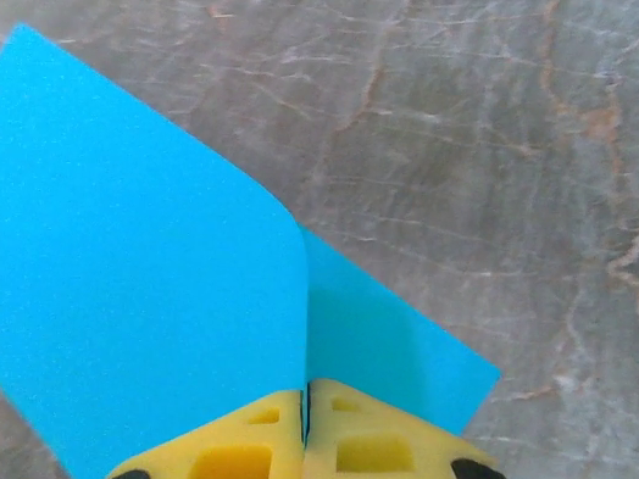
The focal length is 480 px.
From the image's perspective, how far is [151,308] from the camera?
12.8 cm

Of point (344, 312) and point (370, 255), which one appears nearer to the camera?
point (344, 312)

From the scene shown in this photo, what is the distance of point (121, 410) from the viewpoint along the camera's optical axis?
0.125 metres

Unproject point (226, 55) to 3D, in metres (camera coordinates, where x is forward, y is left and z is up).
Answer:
(0.174, 0.034, 0.068)

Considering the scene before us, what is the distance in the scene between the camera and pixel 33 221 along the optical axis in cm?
14.3

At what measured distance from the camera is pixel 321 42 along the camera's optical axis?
0.170 m

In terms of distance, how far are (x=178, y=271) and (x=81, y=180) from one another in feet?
0.146

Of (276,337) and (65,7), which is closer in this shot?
(276,337)

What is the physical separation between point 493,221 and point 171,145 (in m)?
0.098

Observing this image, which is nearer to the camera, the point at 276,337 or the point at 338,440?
the point at 338,440

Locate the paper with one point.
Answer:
(107, 268)

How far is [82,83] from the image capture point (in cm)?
15.2

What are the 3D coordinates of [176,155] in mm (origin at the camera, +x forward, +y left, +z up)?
(140, 42, 25)

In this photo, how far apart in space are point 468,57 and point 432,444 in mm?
132

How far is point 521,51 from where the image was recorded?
157 millimetres

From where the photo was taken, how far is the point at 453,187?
0.477ft

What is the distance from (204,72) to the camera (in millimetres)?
173

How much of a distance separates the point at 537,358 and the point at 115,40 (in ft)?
0.606
